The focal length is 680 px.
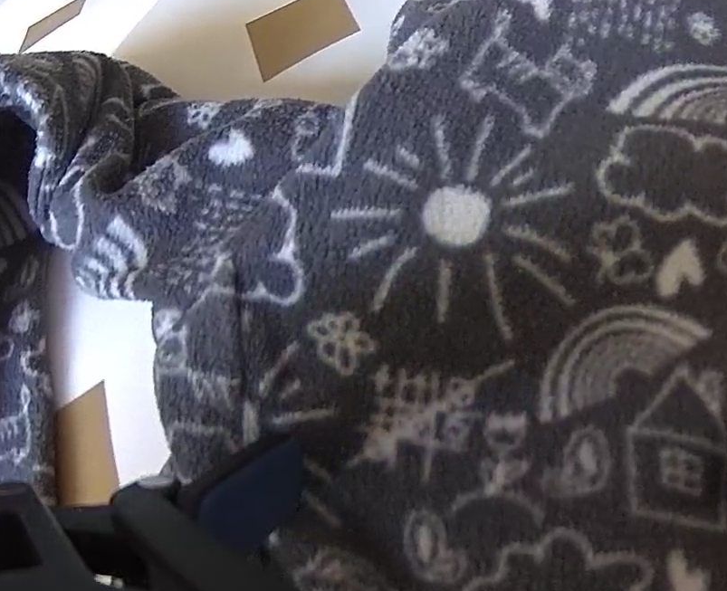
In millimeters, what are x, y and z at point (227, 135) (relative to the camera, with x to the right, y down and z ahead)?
(-38, -42, 177)

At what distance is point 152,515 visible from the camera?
0.296 ft

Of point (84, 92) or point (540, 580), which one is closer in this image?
point (540, 580)

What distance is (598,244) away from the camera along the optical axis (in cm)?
14.4

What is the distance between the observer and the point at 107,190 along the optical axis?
18.0 cm

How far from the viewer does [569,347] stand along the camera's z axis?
0.141m

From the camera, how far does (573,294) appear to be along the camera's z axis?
0.143 metres

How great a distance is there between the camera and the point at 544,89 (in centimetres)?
15.9

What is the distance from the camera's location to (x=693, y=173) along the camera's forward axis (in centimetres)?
14.7

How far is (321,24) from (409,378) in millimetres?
173

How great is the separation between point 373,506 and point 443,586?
0.022 m

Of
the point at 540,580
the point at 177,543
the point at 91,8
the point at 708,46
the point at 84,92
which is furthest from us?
the point at 91,8

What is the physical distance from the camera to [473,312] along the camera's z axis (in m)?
0.144

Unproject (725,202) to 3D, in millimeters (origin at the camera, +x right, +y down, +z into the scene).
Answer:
(86, -23, 144)

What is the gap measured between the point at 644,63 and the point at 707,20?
0.101ft

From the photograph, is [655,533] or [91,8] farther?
[91,8]

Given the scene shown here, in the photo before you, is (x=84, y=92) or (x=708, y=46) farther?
(x=84, y=92)

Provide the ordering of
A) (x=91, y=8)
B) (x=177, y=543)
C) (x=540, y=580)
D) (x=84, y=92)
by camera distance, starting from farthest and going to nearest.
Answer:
(x=91, y=8) > (x=84, y=92) > (x=540, y=580) > (x=177, y=543)

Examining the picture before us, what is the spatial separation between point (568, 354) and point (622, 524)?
0.129 ft

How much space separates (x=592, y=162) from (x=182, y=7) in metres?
0.221

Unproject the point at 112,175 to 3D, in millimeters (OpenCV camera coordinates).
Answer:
(-74, -33, 183)

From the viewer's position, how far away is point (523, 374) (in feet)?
0.463
